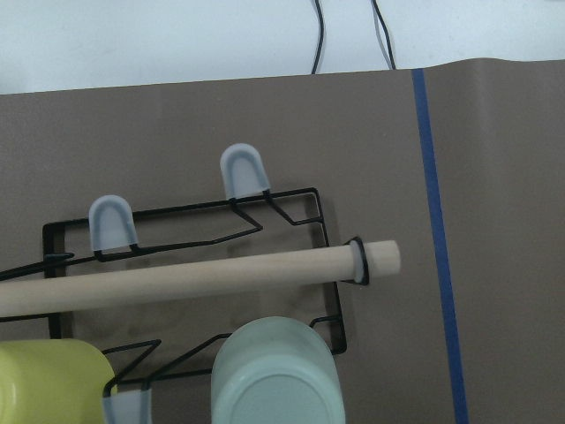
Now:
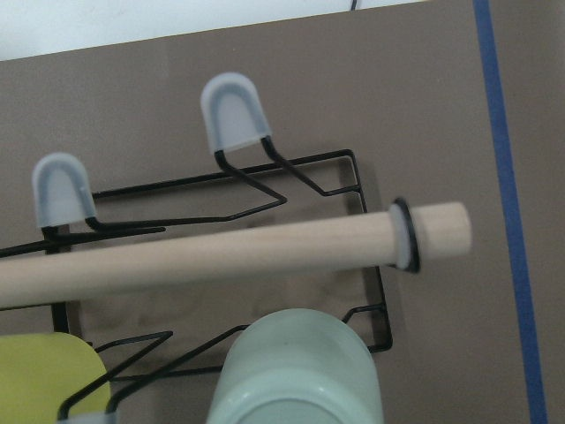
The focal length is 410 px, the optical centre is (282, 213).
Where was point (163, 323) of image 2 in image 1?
[151, 333]
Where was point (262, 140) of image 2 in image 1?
[264, 191]
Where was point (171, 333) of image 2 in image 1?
[160, 341]
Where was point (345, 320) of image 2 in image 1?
[311, 326]
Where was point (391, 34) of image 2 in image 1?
[348, 95]
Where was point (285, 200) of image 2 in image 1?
[261, 227]
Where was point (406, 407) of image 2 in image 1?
[357, 400]
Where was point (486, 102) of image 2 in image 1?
[421, 153]
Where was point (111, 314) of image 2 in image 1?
[103, 325]
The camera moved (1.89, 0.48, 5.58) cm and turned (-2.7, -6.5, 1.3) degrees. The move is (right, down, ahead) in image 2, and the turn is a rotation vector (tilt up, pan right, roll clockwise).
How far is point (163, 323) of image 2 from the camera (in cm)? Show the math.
In image 1: (151, 333)
Lens distortion: small
Corrected for the turn = (151, 333) rotated by (2.7, 6.5, -1.3) degrees = (204, 311)
Parallax in x = 204 - 163 = 41 px
Pixels from centre = 204 - 282 = -78 px
Depth = (focal length · move right - pixels from centre · move ahead) / parallax = (410 · 1.89 - (-78) · 5.58) / 41 = (774.9 - (-435.24)) / 41 = 1210.14 / 41 = 29.5 cm
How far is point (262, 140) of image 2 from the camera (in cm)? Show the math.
In image 1: (264, 191)
Lens distortion: small
Corrected for the turn = (264, 191) rotated by (2.7, 6.5, -1.3) degrees = (310, 171)
Parallax in x = 310 - 262 = 48 px
Pixels from centre = 310 - 282 = 28 px
Depth = (focal length · move right - pixels from centre · move ahead) / parallax = (410 · 1.89 - 28 · 5.58) / 48 = (774.9 - 156.24) / 48 = 618.66 / 48 = 12.9 cm
